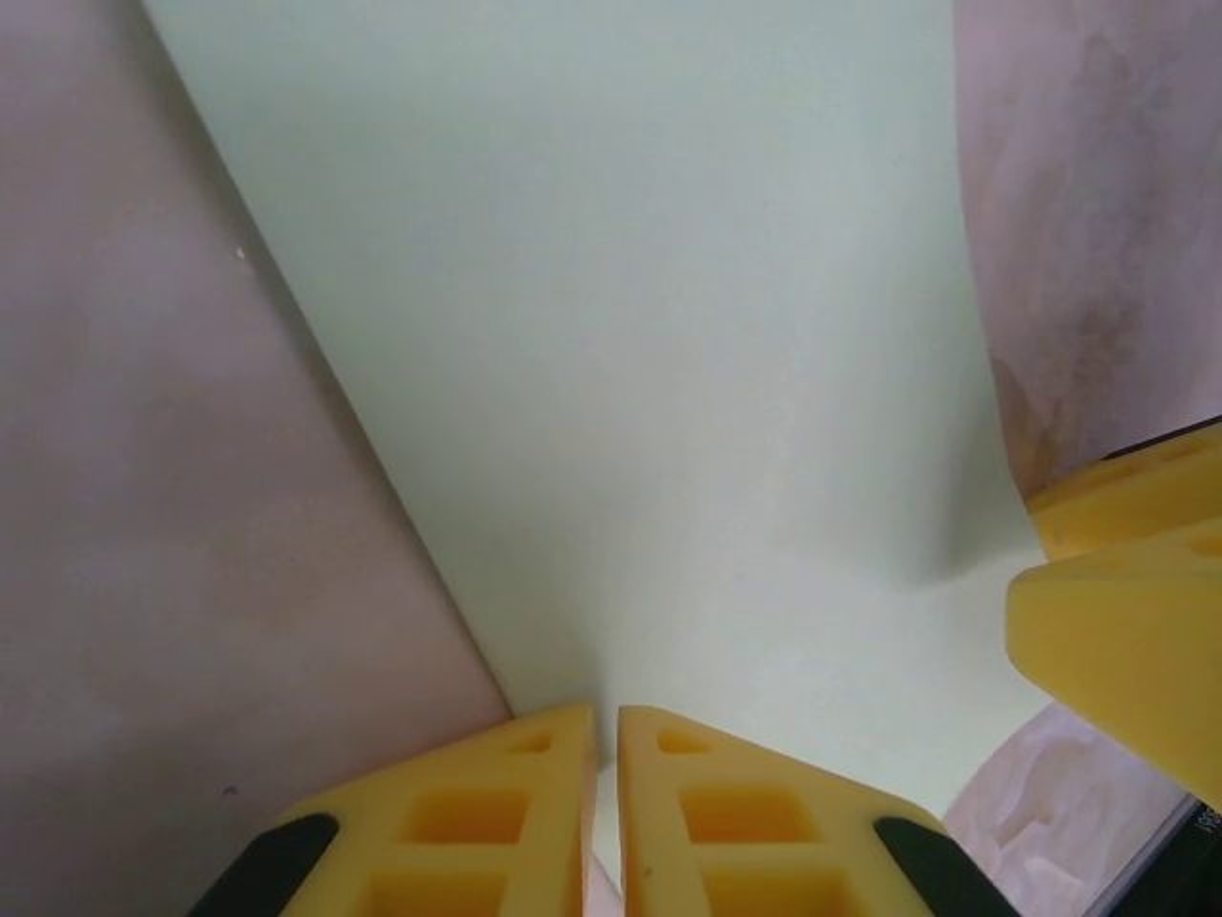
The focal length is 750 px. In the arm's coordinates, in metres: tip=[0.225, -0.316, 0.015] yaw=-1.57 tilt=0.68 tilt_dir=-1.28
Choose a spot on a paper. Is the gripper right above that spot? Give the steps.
Paper: pixel (621, 258)
Spot straight below the gripper: (595, 731)
Error right in the picture ≈ 0.003 m
Error up in the picture ≈ 0.057 m
Picture right, in the arm's axes = (cos(yaw), sin(yaw)) = (cos(-1.57), sin(-1.57)) = (0.001, -1.000)
Picture up, in the arm's axes = (-sin(yaw), cos(yaw)) = (1.000, 0.001)
Move = error right × picture right + error up × picture up = 0.003 × (0.001, -1.000) + 0.057 × (1.000, 0.001) = (0.057, -0.003) m
Goal = tip + move = (0.225, -0.316) + (0.057, -0.003) = (0.282, -0.319) m
Distance to move = √(0.057² + (-0.003)²) = 0.057 m
Lined up (within 0.02 m)? 0.057 ≥ 0.02, so no
